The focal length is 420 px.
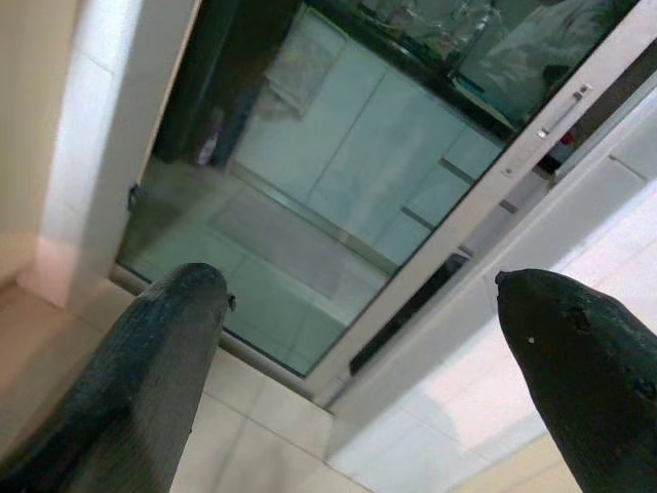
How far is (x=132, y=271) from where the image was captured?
3.911ft

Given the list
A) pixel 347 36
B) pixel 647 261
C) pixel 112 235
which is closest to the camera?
pixel 647 261

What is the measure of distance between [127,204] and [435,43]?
77.4 cm

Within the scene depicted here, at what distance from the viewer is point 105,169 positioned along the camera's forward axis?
85.0 centimetres

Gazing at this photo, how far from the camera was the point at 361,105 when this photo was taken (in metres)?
0.857

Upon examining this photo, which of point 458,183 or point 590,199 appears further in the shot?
point 458,183

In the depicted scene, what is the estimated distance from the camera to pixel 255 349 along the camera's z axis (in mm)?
1233

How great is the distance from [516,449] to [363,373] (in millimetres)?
403

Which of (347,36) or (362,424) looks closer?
(347,36)

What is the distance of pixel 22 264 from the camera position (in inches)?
37.86

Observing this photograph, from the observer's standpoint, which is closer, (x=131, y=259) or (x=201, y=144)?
(x=201, y=144)

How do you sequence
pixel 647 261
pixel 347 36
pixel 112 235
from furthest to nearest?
pixel 112 235 > pixel 347 36 > pixel 647 261

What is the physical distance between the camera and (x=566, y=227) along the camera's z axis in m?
0.718

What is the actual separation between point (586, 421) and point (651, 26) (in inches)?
32.61

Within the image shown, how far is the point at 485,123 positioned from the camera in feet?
2.662

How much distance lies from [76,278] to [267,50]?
70.1cm

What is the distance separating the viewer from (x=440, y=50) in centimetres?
78.7

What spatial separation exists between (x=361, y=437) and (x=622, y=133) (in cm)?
86.2

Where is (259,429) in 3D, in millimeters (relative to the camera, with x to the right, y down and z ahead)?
(-182, 516, 1134)

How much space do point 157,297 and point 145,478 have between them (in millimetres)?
29

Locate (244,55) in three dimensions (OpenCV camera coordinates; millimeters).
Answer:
(-167, -381, 854)

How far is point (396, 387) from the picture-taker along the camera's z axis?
97.4cm

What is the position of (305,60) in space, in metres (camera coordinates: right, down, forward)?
(-0.042, -0.367, 0.843)
